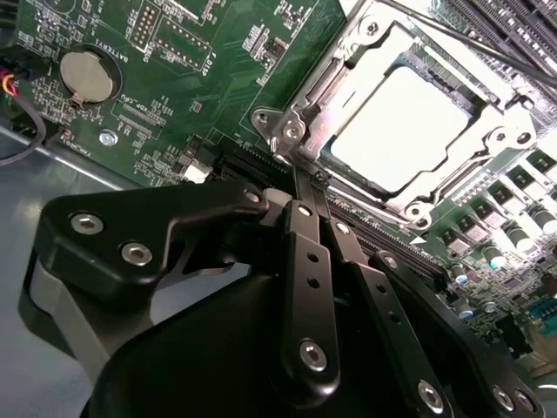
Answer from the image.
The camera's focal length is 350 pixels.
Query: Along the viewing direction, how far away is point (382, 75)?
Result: The camera depth at point (382, 75) is 0.125 m.
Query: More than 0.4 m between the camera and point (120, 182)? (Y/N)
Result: N
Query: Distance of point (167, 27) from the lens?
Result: Point (167, 27) appears at a camera distance of 0.126 m.
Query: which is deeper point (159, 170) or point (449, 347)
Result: In terms of distance to the camera, between point (159, 170) and point (449, 347) the larger belongs to point (159, 170).
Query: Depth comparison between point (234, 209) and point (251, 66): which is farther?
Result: Of point (234, 209) and point (251, 66), the one with the larger depth is point (251, 66).
